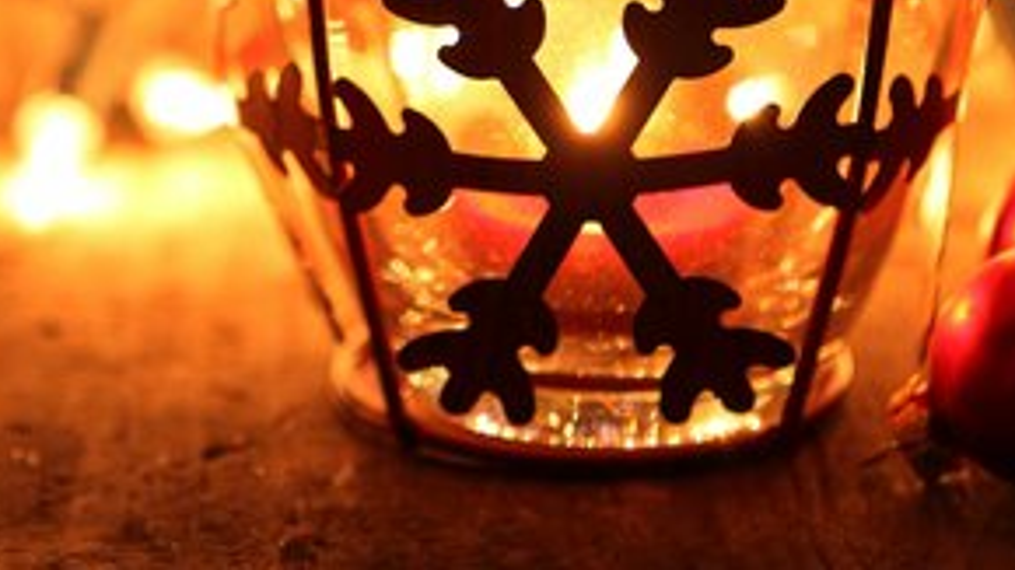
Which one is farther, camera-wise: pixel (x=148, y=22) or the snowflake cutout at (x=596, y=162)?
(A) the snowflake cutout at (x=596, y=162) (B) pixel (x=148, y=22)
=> B
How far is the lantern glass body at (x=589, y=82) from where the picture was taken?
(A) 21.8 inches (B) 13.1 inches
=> A
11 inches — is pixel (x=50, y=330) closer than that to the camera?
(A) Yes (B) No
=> B
